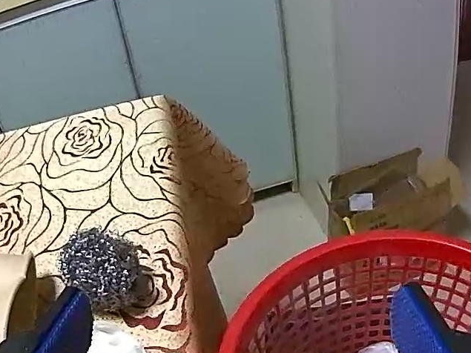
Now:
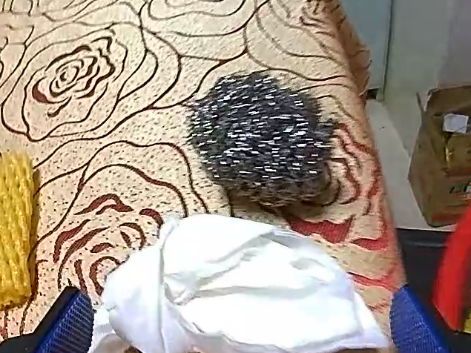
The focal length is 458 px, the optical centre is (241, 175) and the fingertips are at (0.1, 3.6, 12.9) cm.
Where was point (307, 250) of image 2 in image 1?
[118, 334]
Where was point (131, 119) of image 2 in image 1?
[34, 260]
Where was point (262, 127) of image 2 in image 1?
[93, 265]
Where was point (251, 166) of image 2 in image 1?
[90, 289]
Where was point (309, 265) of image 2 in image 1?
[119, 342]
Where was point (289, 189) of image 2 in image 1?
[114, 300]
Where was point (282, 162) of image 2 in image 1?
[105, 285]
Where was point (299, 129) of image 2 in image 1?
[111, 265]
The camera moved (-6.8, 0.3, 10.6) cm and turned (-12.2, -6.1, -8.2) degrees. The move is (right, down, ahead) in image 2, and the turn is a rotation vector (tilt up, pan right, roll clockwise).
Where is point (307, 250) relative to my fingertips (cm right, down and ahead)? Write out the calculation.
In image 1: (118, 334)
Lens distortion: too large to triangulate
Depth ≈ 13.7 cm
Right of the camera = (x − centre x) × depth ÷ focal length = (307 − 241) × 13.7 ÷ 458 = 2.0 cm
Down from the camera = (y − centre y) × depth ÷ focal length = (250 − 175) × 13.7 ÷ 458 = 2.2 cm
From the fingertips = (right, down, depth) − fingertips = (2.0, 2.2, 13.7) − (0.1, 3.6, 12.9) = (1.9, -1.4, 0.8) cm
Between the fingers? maybe
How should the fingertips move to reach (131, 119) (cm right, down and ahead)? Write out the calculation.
In image 1: (34, 260)
Lens distortion: too large to triangulate
Depth ≈ 23.1 cm
Right of the camera ≈ -5.7 cm
Down from the camera ≈ -2.9 cm
From the fingertips = (right, down, depth) − fingertips = (-5.7, -2.9, 23.1) − (0.1, 3.6, 12.9) = (-5.8, -6.5, 10.2) cm
Between the fingers? no
